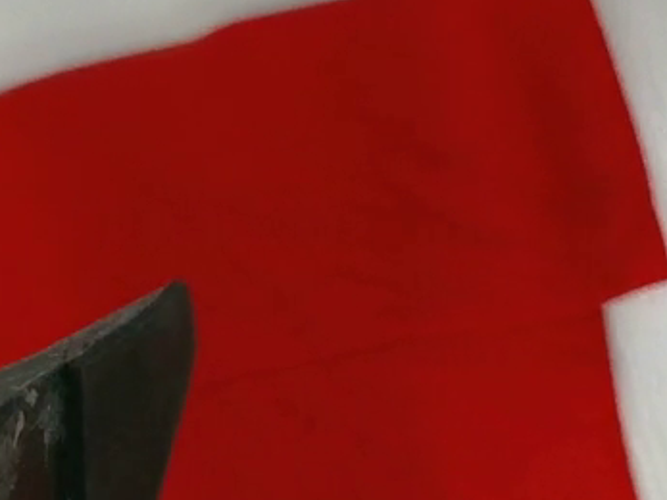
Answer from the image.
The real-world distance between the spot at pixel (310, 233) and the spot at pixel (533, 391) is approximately 0.084 m.
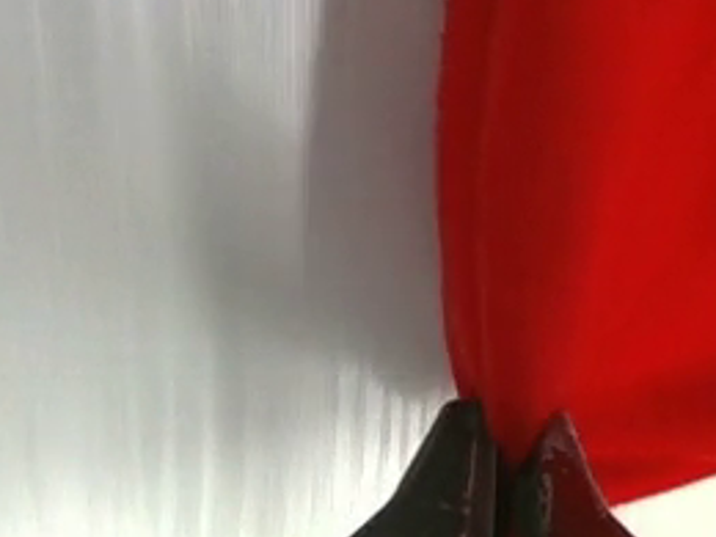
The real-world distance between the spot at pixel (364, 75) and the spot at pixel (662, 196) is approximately 0.041 m.
